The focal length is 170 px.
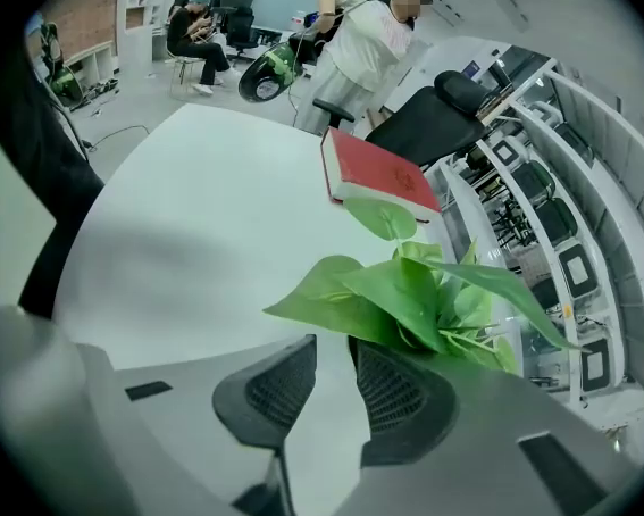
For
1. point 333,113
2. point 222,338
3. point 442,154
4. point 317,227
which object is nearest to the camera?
point 222,338

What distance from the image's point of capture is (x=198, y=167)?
0.706ft

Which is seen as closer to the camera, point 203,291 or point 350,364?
point 203,291

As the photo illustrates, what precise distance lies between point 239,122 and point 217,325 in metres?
0.38

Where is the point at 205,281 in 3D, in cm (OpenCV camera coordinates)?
(-13.0, 2.6, 17.1)

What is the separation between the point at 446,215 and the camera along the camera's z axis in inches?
66.55

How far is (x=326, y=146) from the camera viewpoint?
312mm

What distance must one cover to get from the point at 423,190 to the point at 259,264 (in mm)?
375

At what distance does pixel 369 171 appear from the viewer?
28.1 cm

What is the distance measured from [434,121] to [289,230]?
2.502 ft

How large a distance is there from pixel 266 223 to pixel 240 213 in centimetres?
3.8

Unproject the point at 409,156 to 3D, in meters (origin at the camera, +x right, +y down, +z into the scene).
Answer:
(0.352, -0.415, 0.578)

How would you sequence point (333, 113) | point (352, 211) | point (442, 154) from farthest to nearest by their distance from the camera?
point (333, 113) → point (442, 154) → point (352, 211)

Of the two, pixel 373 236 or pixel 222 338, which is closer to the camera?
pixel 222 338

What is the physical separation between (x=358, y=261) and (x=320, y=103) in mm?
899

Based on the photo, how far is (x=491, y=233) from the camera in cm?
108.0

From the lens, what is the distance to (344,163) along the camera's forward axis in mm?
264

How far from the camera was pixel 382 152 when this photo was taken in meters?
0.34

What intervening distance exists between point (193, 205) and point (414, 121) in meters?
0.89

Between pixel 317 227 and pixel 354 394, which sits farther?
pixel 317 227

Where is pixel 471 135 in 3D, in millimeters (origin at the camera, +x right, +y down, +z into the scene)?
(495, -408, 368)

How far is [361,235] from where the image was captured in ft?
0.92

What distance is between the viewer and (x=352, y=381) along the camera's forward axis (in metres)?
0.19
